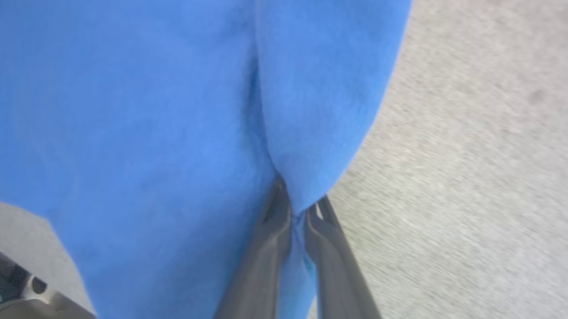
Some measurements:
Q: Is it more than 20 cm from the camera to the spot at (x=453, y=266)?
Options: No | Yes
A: No
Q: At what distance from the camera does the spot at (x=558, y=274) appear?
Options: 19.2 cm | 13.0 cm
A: 13.0 cm
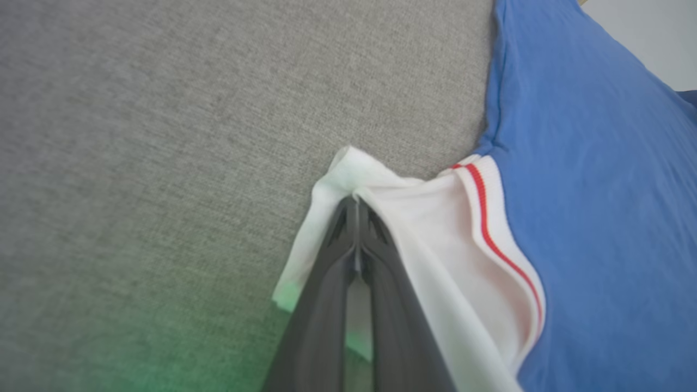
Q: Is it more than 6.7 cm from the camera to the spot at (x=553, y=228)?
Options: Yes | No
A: Yes
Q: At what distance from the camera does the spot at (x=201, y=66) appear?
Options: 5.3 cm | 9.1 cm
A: 9.1 cm
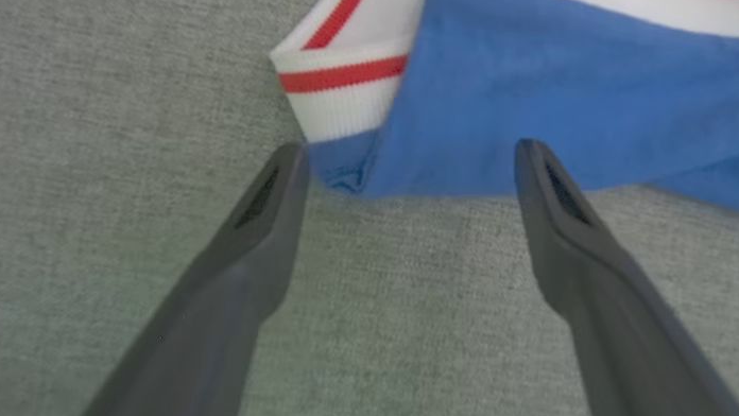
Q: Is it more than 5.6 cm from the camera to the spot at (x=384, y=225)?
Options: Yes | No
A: Yes
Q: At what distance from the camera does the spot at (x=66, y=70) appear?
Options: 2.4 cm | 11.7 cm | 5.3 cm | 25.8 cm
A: 11.7 cm
